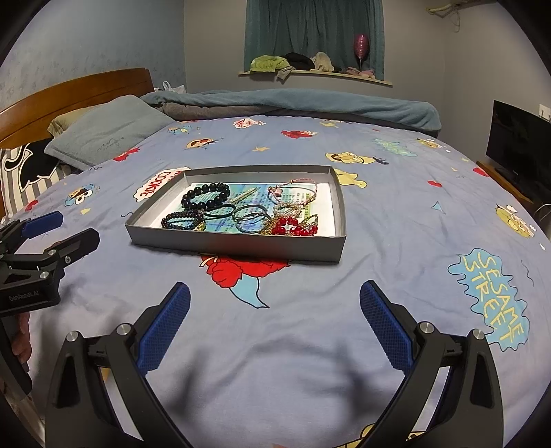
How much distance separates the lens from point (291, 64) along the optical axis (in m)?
1.733

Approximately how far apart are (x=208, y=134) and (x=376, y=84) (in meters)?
1.953

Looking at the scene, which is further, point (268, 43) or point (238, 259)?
point (268, 43)

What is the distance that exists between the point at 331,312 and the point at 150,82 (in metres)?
2.034

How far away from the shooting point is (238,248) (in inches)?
9.11

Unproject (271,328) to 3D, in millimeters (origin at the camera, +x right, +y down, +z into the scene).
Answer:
(-1, 85, 161)

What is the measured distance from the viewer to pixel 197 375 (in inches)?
4.95

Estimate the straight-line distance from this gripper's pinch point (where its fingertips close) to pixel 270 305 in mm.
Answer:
64

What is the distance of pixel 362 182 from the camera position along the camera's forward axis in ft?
1.234

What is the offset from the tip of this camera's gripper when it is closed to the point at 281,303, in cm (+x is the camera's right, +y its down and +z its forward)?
(0.7, 3.4, 5.3)

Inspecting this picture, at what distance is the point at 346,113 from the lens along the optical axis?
0.941 m

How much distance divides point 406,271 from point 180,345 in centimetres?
23.9

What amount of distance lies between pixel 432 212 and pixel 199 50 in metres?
2.616

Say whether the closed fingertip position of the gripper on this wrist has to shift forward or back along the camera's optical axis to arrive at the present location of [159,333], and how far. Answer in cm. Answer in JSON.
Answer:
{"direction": "back", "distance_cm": 5.9}

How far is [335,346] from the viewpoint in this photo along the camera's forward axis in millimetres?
142

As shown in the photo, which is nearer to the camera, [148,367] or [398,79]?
[148,367]

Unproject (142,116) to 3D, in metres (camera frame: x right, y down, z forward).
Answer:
(-0.721, -0.602, 0.897)

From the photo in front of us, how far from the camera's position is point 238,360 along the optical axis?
0.451 feet

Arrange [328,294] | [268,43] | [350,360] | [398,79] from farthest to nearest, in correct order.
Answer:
[268,43] > [398,79] > [328,294] > [350,360]

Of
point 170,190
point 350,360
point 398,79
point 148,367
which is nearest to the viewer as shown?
point 148,367

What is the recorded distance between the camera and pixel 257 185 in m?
0.379

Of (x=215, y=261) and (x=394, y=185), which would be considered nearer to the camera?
(x=215, y=261)

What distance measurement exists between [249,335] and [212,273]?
0.280 feet

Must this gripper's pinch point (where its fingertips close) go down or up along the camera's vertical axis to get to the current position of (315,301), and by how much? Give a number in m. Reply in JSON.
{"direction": "down", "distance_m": 0.032}

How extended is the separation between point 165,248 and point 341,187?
0.986ft

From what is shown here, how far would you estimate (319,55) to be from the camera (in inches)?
73.25

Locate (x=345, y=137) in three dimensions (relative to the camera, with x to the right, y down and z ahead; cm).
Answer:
(24.9, -30.4, 65.7)
